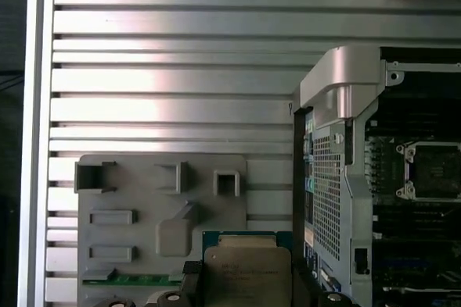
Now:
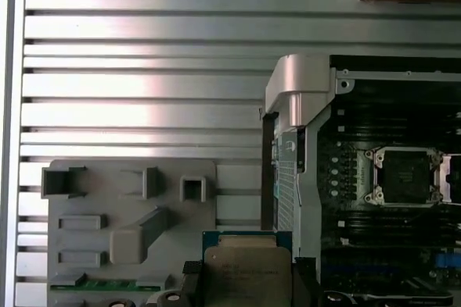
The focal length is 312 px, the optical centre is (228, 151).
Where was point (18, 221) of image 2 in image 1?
[47, 216]
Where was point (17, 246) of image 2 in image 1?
[47, 241]
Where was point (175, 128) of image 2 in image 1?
[206, 123]
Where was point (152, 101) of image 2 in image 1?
[183, 96]
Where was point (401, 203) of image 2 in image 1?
[432, 198]
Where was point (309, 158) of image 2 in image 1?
[357, 151]
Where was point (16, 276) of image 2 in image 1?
[46, 271]
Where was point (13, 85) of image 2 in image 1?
[42, 80]
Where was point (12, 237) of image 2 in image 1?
[41, 232]
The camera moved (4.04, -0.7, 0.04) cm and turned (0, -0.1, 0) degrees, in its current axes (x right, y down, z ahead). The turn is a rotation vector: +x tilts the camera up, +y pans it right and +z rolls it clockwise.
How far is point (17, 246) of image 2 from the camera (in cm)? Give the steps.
Same point in image 1: (47, 241)
Lens distortion: small
Without the rotation = (47, 241) rotated by (0, 0.1, 0) degrees = (48, 241)
Disparity in x = 48 - 17 = 31 px
Pixels from centre = 48 - 228 = -180 px
Depth = (focal length * move right - pixels from centre * move ahead) / disparity = (312 * 4.04 - (-180) * 0.04) / 31 = (1260.48 - (-7.2)) / 31 = 1267.68 / 31 = 40.9 cm
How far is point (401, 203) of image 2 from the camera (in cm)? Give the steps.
Same point in image 1: (432, 198)
Lens distortion: small
Without the rotation = (432, 198) rotated by (0, 0.1, 0) degrees = (433, 198)
Disparity in x = 433 - 401 = 32 px
Pixels from centre = 433 - 228 = 205 px
Depth = (focal length * move right - pixels from centre * move ahead) / disparity = (312 * 4.04 - 205 * 0.04) / 32 = (1260.48 - 8.2) / 32 = 1252.28 / 32 = 39.1 cm
